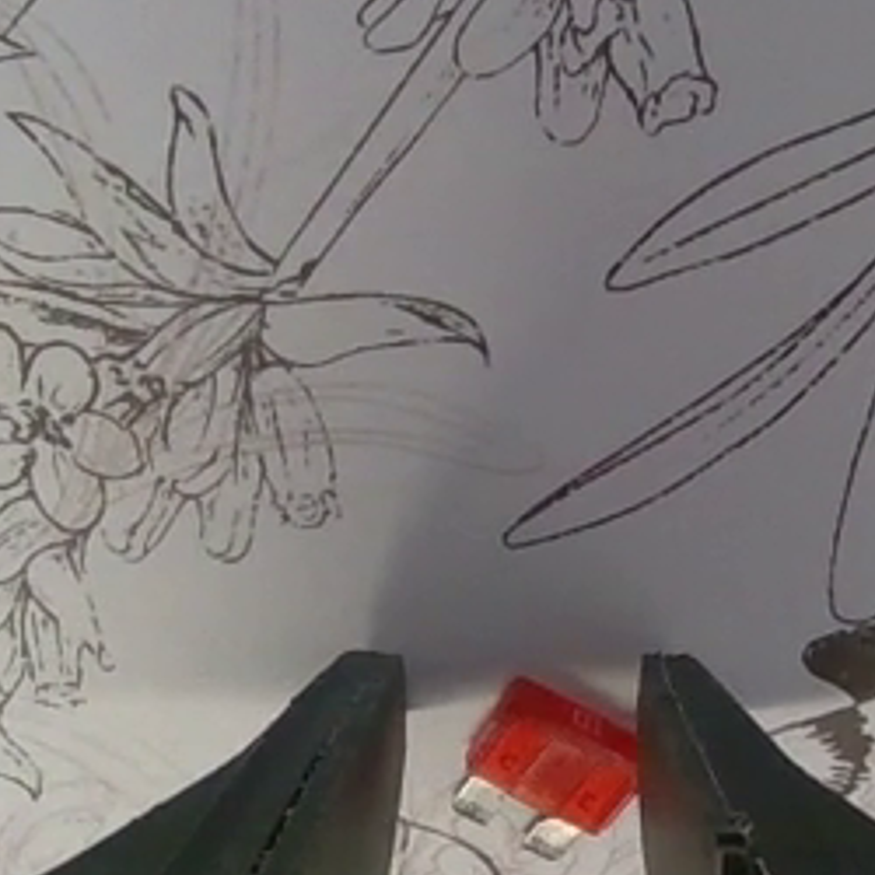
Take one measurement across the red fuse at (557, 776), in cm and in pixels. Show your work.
Physical size ≈ 1.9 cm
Endpoints: (474, 735), (622, 808)
Apparent size = √((622 − 474)² + (808 − 735)²) = 165 px
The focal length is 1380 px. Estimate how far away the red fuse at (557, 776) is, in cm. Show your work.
Distance from the camera = focal length × physical size ÷ apparent size = 1380 × 1.9 ÷ 165 = 15.9 cm
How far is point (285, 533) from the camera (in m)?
0.145
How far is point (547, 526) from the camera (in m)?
0.145
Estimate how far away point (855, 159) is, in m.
0.129
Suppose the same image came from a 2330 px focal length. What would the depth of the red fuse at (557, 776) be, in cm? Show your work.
Distance from the camera = focal length × physical size ÷ apparent size = 2330 × 1.9 ÷ 165 = 26.8 cm
